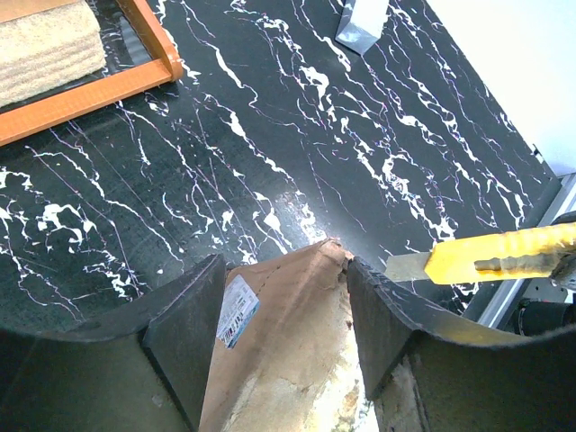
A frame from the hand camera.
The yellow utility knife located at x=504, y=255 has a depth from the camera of 121 millimeters.
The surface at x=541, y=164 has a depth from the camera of 591 millimeters.
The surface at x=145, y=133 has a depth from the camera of 339 millimeters.
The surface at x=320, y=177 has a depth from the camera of 405 millimeters.
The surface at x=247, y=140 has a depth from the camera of 378 millimeters.
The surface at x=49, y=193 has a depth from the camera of 300 millimeters.
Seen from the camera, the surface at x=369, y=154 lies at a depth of 437 millimeters.
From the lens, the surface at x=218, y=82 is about 377 millimeters away.
